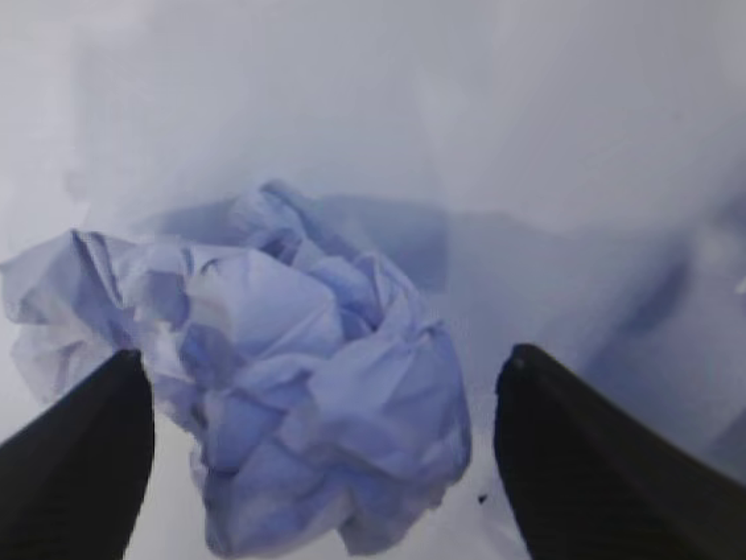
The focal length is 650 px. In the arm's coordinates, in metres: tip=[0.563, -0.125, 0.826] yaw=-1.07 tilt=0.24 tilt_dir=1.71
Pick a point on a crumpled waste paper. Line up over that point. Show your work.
Crumpled waste paper: pixel (299, 374)
Where the gripper would land: (319, 365)
Offset right in the image: about 0.002 m
Offset up in the image: about 0.012 m
Image right, in the arm's axes = (cos(yaw), sin(yaw)) = (cos(-1.07), sin(-1.07)) = (0.480, -0.877)
Image up, in the arm's axes = (-sin(yaw), cos(yaw)) = (0.877, 0.480)
Move = offset right * image right + offset up * image up = 0.002 * (0.480, -0.877) + 0.012 * (0.877, 0.480) = (0.011, 0.004) m
Goal = tip + move = (0.563, -0.125) + (0.011, 0.004) = (0.574, -0.121) m
Length of the move = sqrt(0.011^2 + 0.004^2) = 0.012 m
Lined up already (within 0.02 m)? 0.012 < 0.02, so yes
